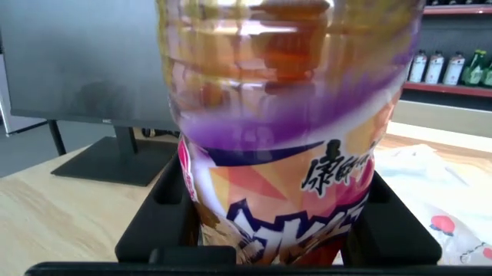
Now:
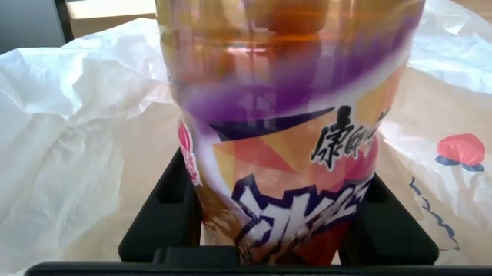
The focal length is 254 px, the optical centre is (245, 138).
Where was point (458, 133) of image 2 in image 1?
[447, 217]
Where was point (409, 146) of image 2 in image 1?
[421, 218]
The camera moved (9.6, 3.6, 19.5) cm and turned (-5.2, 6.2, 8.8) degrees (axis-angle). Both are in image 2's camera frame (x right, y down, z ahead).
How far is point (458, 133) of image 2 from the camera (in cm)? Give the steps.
Same point in image 1: (447, 217)
Lens distortion: small
With the camera's turn undone = (447, 217) rotated by (5.2, -6.2, -8.8) degrees = (410, 161)
Shift in x = 410 − 458 = -48 px
Pixels from centre = 410 − 245 = 165 px
Depth = (focal length × move right − pixels from centre × move ahead) / shift = (254 × 9.6 − 165 × 19.5) / (-48) = (2438.4 − 3217.5) / (-48) = -779.1 / (-48) = 16.2 cm
